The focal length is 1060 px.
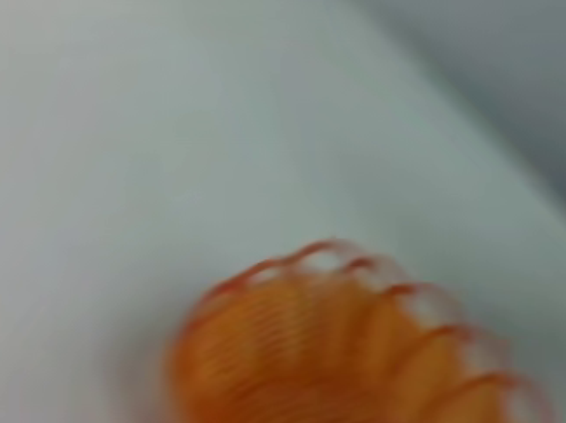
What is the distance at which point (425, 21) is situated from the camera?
2.904ft

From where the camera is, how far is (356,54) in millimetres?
789

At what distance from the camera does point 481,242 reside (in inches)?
26.87

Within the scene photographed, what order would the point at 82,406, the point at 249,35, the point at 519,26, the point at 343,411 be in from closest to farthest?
the point at 82,406 < the point at 343,411 < the point at 249,35 < the point at 519,26

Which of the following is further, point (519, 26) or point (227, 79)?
point (519, 26)

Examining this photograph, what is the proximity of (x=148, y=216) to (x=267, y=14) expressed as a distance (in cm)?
30.8

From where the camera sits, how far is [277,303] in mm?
405

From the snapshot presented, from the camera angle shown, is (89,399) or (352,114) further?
(352,114)

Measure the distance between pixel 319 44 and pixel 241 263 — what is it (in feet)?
1.04

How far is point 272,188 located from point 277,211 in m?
0.02

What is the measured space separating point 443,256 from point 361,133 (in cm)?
10.5

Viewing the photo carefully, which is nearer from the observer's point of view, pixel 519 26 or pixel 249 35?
pixel 249 35

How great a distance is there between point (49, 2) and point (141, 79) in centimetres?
5.9

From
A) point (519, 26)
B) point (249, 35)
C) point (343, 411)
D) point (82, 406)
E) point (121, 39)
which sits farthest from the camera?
point (519, 26)

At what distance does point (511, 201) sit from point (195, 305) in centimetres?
40.3

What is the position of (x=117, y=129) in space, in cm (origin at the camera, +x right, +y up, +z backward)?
(-7.6, 3.8, -49.1)

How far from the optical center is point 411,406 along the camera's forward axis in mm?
428

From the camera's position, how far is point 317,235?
0.54 meters

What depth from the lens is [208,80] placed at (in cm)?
59.1

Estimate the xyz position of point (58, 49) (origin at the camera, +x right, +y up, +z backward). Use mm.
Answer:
(-107, 77, -510)

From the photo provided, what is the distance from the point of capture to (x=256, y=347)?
0.40 m

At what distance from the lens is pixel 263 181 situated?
0.55 m

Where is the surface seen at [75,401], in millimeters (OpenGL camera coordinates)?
(-69, -63, -349)
